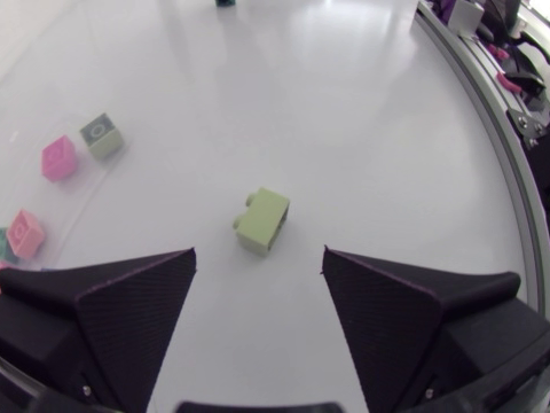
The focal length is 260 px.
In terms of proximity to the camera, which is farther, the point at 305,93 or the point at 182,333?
the point at 305,93

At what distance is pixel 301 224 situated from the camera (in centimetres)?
17.7

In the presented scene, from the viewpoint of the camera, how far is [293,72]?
241 millimetres

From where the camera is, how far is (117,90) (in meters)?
0.232

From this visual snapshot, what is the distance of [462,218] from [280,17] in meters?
0.334

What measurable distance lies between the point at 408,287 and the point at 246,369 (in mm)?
126

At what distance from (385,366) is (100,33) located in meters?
0.537

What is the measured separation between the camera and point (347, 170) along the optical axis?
7.70 inches

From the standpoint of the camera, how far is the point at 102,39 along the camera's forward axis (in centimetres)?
28.9

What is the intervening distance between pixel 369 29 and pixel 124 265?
15.67 inches

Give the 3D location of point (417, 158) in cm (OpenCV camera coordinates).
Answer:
(12.7, -4.0, 20.3)

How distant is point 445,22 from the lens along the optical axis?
260mm

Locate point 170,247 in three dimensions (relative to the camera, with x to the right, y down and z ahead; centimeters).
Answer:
(-7.2, 2.9, 16.8)

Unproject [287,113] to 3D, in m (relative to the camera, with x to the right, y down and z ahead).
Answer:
(0.011, -0.082, 0.218)

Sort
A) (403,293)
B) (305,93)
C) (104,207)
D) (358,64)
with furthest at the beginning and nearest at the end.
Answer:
(358,64), (305,93), (104,207), (403,293)

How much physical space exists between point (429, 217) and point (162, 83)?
0.933ft

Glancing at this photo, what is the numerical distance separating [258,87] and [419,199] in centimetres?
17.7

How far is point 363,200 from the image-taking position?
0.186 metres

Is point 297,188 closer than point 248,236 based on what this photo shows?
No

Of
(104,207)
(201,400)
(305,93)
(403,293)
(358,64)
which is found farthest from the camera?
(358,64)

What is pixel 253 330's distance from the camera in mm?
149

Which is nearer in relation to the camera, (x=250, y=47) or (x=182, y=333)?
(x=182, y=333)

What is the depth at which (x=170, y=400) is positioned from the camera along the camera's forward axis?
125 mm
